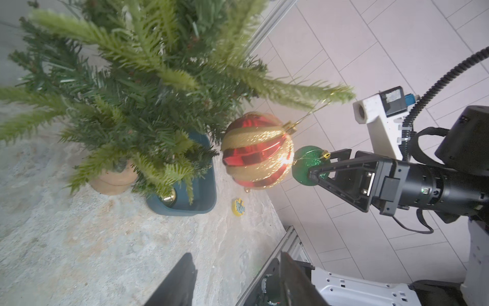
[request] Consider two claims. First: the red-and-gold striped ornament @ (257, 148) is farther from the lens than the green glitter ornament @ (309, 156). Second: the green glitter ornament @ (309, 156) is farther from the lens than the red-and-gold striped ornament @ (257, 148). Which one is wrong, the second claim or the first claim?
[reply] the first claim
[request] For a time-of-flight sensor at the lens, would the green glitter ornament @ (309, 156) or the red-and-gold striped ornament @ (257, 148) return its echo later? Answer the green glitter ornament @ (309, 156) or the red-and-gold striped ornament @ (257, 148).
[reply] the green glitter ornament
